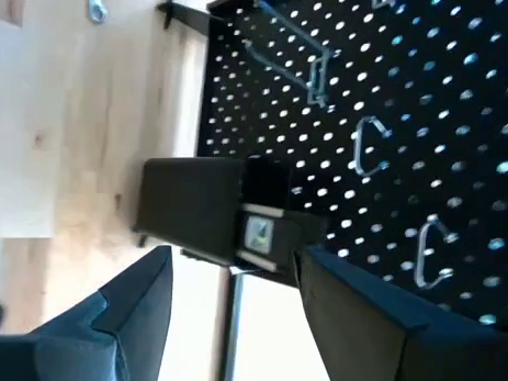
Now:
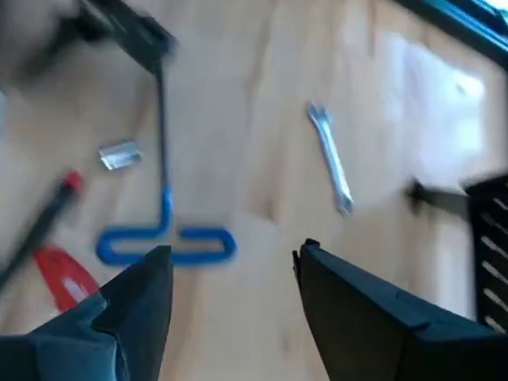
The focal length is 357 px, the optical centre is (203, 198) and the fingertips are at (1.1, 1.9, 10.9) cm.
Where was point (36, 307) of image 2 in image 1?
out of view
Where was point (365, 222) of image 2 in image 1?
[118, 33]
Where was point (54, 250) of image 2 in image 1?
out of view
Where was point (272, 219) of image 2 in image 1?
[14, 18]
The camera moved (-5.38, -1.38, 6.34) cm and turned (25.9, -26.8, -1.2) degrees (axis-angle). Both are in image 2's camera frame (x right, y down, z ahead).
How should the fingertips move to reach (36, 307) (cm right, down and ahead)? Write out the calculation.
Match in image 1: out of view, so can't triangulate
Estimated depth ≈ 22.3 cm
Right of the camera ≈ -10.6 cm
Down from the camera ≈ 6.9 cm
From the fingertips = (right, down, depth) - fingertips = (-10.6, 6.9, 22.3) - (1.1, 1.9, 10.9) = (-11.7, 5.0, 11.4) cm
If I closed now, would that point be between the fingertips? no
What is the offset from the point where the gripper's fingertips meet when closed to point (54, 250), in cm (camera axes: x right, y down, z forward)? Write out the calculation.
Match in image 1: out of view, so can't triangulate
Estimated depth ≈ 22.5 cm
Right of the camera = (x - centre x) · depth / focal length = (54 - 203) · 22.5 / 357 = -9.4 cm
Down from the camera = (y - centre y) · depth / focal length = (250 - 198) · 22.5 / 357 = 3.3 cm
From the fingertips = (right, down, depth) - fingertips = (-9.4, 3.3, 22.5) - (1.1, 1.9, 10.9) = (-10.5, 1.4, 11.6) cm
If I closed now, would that point be between the fingertips? no
